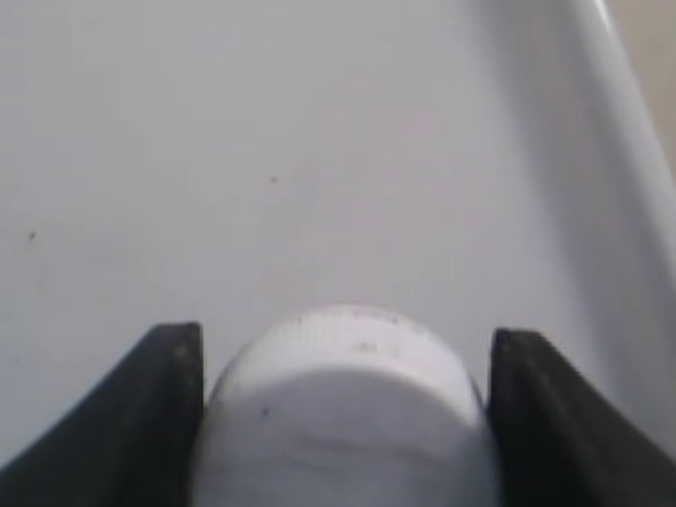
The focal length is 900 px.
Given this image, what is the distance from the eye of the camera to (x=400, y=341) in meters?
0.102

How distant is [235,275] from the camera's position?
0.527 feet

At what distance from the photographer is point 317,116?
0.164 m

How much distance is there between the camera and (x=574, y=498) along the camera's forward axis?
0.274 ft

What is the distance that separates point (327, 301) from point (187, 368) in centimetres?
5.5

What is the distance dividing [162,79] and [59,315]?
0.046m

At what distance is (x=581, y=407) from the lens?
0.309 ft

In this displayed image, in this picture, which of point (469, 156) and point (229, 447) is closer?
point (229, 447)

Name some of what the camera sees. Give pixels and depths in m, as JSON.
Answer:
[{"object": "cap", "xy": [345, 460], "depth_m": 0.093}]

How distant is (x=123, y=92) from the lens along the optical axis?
164mm

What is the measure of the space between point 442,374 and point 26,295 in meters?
0.089

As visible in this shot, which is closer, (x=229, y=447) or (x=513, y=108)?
(x=229, y=447)

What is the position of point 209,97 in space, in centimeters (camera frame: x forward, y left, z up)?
(16.4, 2.4, 2.9)

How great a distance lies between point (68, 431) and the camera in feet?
0.288

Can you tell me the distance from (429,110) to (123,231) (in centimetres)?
5.9

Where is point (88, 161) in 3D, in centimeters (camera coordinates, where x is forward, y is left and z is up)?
(16.3, 4.5, 1.7)

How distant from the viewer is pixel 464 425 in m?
0.096
